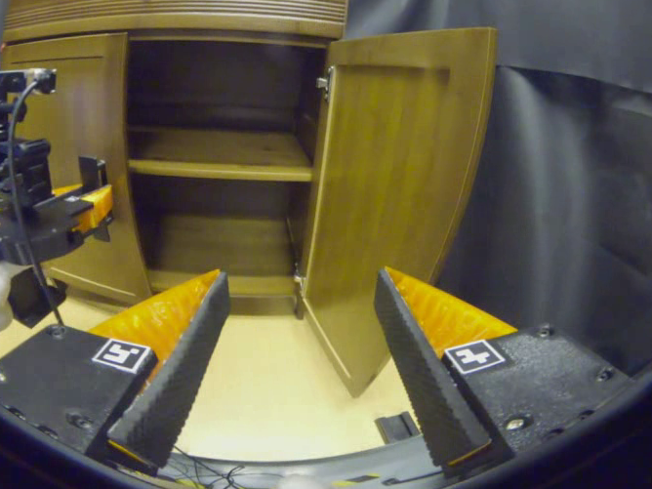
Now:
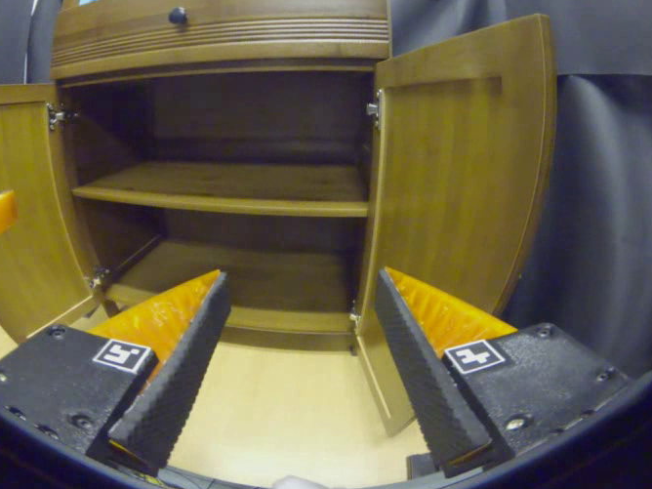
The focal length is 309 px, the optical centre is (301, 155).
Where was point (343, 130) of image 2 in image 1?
[285, 99]
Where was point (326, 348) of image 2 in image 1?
[271, 312]
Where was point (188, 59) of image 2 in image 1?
[150, 25]
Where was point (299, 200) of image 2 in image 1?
[247, 164]
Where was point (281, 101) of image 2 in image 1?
[226, 71]
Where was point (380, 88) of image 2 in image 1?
[331, 65]
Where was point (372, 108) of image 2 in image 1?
[322, 82]
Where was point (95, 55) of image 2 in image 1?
[56, 18]
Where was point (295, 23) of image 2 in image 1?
out of view
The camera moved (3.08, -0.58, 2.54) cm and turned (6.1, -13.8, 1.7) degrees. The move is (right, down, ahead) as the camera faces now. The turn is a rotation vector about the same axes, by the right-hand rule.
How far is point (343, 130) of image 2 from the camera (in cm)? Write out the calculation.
Same point in image 1: (285, 99)
Lens distortion: too large to triangulate
Depth by eye ≈ 61.8 cm
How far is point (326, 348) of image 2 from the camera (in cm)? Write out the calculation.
Same point in image 1: (271, 312)
Lens distortion: too large to triangulate
Depth by eye ≈ 43.8 cm
